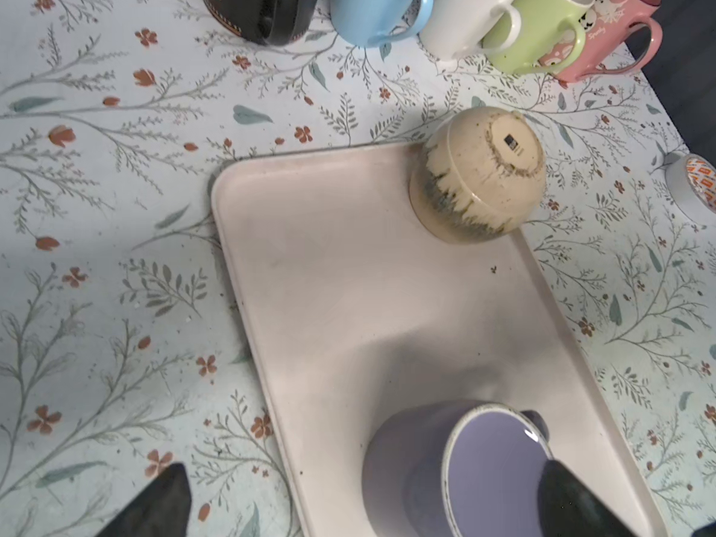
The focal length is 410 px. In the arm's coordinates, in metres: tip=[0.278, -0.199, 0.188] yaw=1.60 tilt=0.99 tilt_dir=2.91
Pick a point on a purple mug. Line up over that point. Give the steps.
Purple mug: at (460, 492)
Going straight down, the gripper lands at: (253, 478)
Gap right in the picture ≈ 0.078 m
Gap up in the picture ≈ -0.006 m
Picture right, in the arm's axes = (cos(yaw), sin(yaw)) = (cos(1.60), sin(1.60)) = (-0.029, 1.000)
Picture up, in the arm's axes = (-sin(yaw), cos(yaw)) = (-1.000, -0.029)
Move = gap right × picture right + gap up × picture up = 0.078 × (-0.029, 1.000) + (-0.006) × (-1.000, -0.029) = (0.004, 0.078) m
Goal = tip + move = (0.278, -0.199) + (0.004, 0.078) = (0.282, -0.121) m
Distance to move = √(0.004² + 0.078²) = 0.078 m
Lined up to begin with (within 0.02 m)? 0.078 ≥ 0.02, so no
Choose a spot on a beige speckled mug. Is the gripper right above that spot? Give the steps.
Beige speckled mug: at (475, 173)
Going straight down, the gripper lands at: (253, 478)
Gap right in the picture ≈ 0.125 m
Gap up in the picture ≈ 0.184 m
Picture right, in the arm's axes = (cos(yaw), sin(yaw)) = (cos(1.60), sin(1.60)) = (-0.029, 1.000)
Picture up, in the arm's axes = (-sin(yaw), cos(yaw)) = (-1.000, -0.029)
Move = gap right × picture right + gap up × picture up = 0.125 × (-0.029, 1.000) + 0.184 × (-1.000, -0.029) = (-0.188, 0.120) m
Goal = tip + move = (0.278, -0.199) + (-0.188, 0.120) = (0.090, -0.079) m
Distance to move = √((-0.188)² + 0.120²) = 0.223 m
Lined up (within 0.02 m)? 0.223 ≥ 0.02, so no
